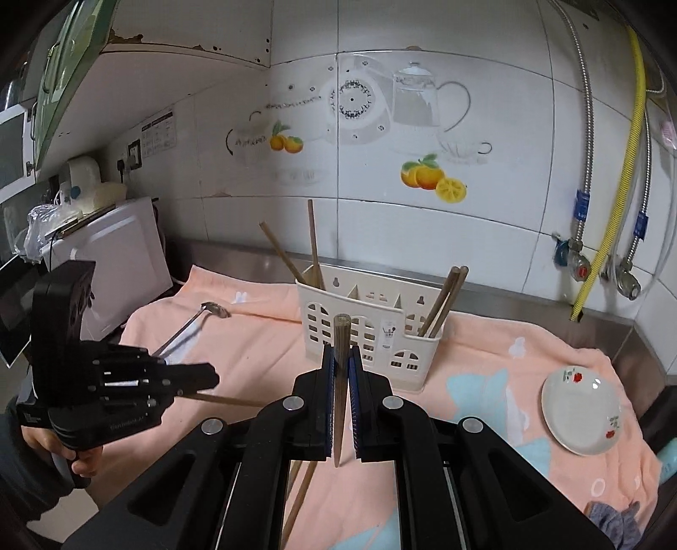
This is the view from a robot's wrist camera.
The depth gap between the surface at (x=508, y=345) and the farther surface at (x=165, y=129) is 7 cm.
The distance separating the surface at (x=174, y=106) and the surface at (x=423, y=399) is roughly 77 cm.
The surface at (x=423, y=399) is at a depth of 33 cm.
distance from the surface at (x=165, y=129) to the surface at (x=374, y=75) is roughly 51 cm
